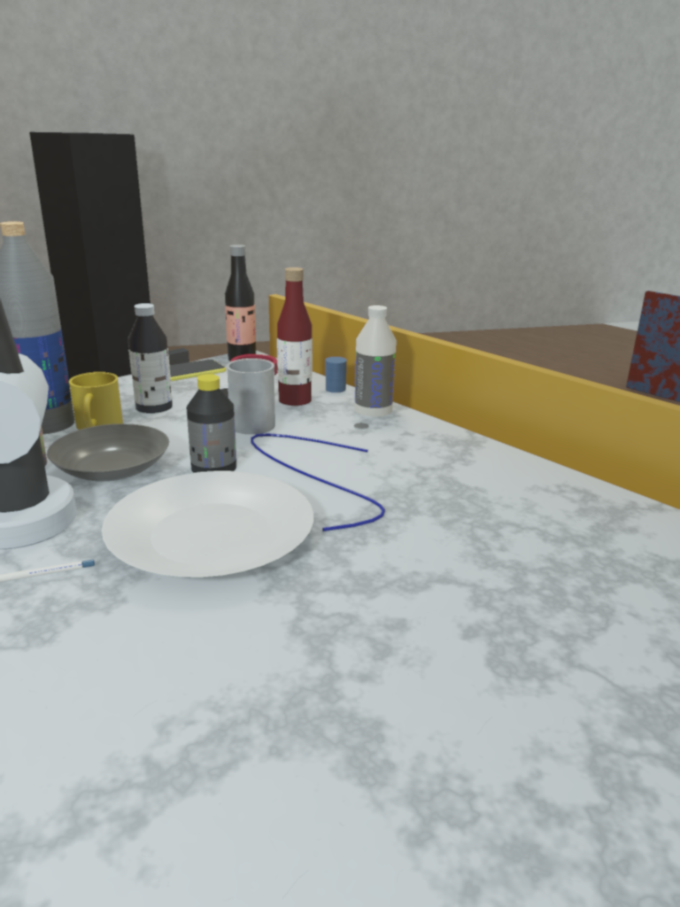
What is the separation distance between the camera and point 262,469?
0.99 meters

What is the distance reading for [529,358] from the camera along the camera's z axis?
4.33 metres

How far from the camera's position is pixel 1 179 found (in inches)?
150.02

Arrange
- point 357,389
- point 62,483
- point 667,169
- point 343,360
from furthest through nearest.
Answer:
point 667,169
point 343,360
point 357,389
point 62,483

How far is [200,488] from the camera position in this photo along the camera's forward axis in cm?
90.4

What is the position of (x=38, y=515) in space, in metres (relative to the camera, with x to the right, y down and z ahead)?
(-0.344, 0.071, 0.792)

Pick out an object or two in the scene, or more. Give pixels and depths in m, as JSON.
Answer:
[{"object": "mug", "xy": [96, 399], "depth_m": 1.076}]

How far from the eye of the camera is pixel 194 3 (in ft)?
12.16

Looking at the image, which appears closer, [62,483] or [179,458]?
[62,483]

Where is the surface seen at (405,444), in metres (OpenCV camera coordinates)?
(0.101, -0.014, 1.080)

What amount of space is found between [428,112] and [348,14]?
2.342 feet

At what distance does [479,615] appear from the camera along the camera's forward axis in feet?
2.29

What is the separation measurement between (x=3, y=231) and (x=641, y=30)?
187.29 inches

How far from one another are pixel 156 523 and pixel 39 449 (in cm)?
15.9

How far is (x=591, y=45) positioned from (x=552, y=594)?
15.393ft

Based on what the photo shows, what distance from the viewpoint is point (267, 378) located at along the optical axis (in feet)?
3.54

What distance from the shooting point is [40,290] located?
1.01 metres

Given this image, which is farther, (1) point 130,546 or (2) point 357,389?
(2) point 357,389
